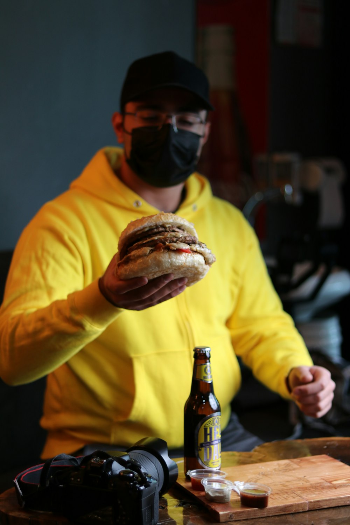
I'd like to know the distance between the black face mask at (163, 155) and the toasted bottom bun at (165, 265). -> 43cm
I'd like to know the distance between the eyeglasses at (175, 119) and the black baseball cap at (164, 77). -> 9cm
I'd like to know the distance between the brown glass bottle at (202, 417) and pixel (167, 327). -> 38cm
I'd like to know the distance between pixel (23, 2) and pixel (89, 355). -> 104cm
Answer this for the image: the brown glass bottle at (202, 417) closer to the camera than the eyeglasses? Write 1 for yes and 0 for no. -> 1
the camera and the black face mask less than 130cm apart? Write 1 for yes and 0 for no. -> 0
